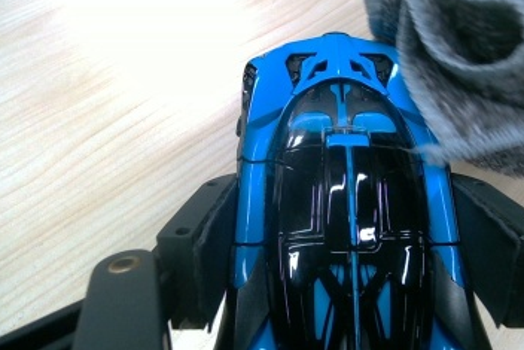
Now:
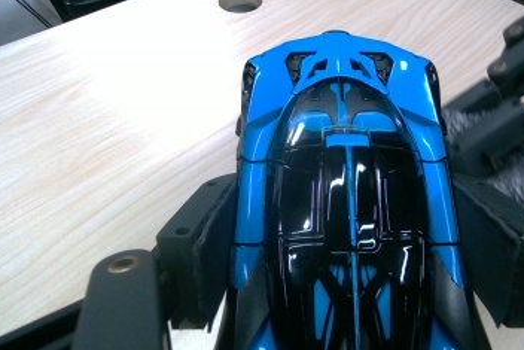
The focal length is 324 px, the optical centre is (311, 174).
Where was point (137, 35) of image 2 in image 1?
out of view
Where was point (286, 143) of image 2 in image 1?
moved
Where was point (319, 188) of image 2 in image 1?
moved
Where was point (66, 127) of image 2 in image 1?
[72, 41]
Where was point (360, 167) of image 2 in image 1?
moved
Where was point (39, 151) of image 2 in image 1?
[45, 64]
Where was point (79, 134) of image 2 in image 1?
[87, 49]
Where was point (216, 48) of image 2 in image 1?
out of view
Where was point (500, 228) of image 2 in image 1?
on the gripper
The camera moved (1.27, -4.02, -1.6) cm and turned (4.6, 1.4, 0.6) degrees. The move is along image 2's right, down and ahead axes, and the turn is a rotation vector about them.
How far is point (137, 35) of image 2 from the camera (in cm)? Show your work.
In image 1: out of view, so can't triangulate
Depth: about 32.8 cm
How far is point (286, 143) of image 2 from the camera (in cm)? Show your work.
In image 1: it moved, so can't triangulate
Depth: about 8.7 cm
